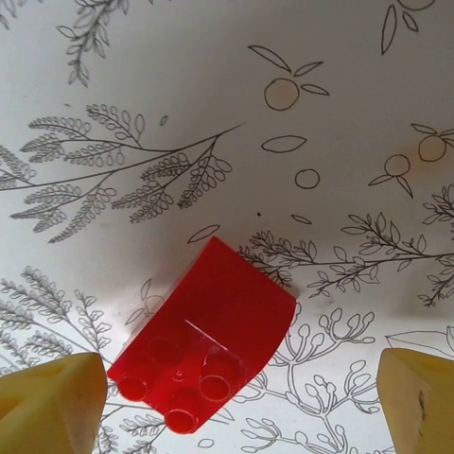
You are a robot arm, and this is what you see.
### is it lined up with the red brick within 2 centimeters or not
yes

### Would moving the gripper 2 centimeters in its pointing direction leave it still before the red brick?
no

